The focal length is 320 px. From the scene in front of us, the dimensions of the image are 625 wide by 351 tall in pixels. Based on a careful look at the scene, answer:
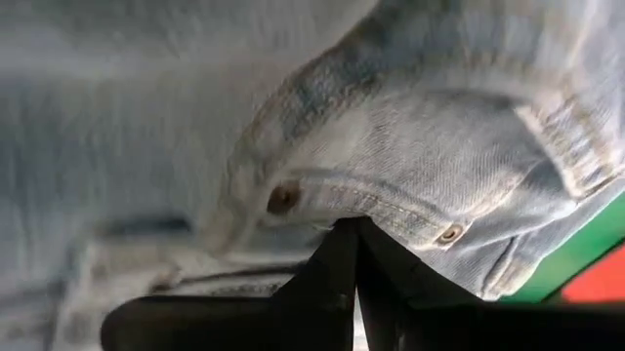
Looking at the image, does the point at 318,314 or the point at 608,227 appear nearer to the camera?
the point at 318,314

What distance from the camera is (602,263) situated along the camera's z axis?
0.660 feet

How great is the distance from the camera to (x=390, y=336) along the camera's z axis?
0.06 meters

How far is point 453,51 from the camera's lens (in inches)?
3.48

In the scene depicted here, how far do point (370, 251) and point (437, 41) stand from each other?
6.0cm

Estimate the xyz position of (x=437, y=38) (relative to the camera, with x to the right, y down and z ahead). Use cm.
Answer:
(3.4, -3.8, 8.6)

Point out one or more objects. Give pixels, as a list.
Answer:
- pocket rivet (449, 234)
- metal button (283, 198)

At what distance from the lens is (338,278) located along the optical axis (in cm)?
6.5

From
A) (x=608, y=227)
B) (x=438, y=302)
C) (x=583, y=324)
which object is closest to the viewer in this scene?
(x=583, y=324)

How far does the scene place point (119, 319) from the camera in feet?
0.12

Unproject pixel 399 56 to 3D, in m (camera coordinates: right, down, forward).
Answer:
(0.023, -0.034, 0.087)

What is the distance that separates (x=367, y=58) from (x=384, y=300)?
0.06 metres

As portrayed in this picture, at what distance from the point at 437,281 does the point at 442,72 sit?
0.06 metres

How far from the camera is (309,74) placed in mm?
83

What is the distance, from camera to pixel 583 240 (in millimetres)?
178

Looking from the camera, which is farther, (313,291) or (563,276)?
(563,276)

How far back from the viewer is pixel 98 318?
0.10 metres

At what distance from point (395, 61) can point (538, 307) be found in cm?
7.0
